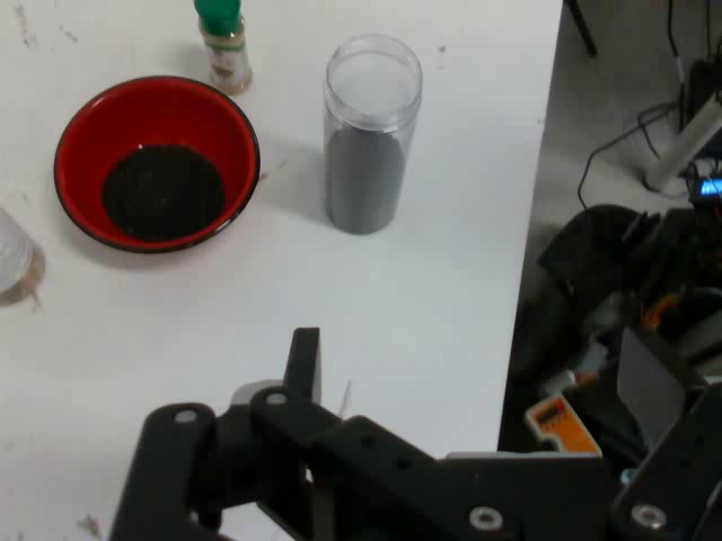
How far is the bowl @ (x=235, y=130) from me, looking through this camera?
55.7 cm.
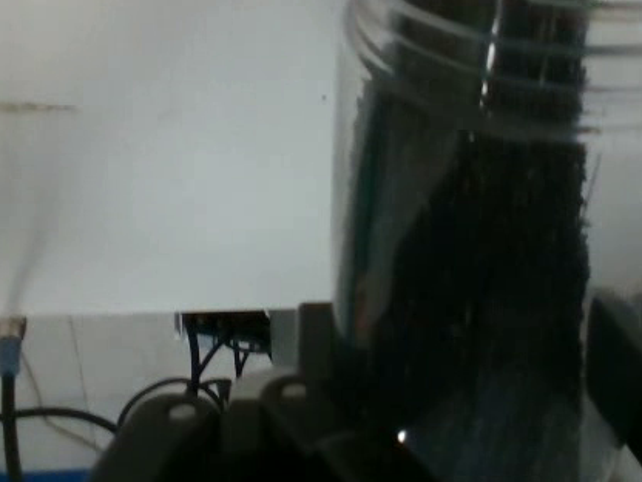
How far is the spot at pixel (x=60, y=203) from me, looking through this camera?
36.4 cm.
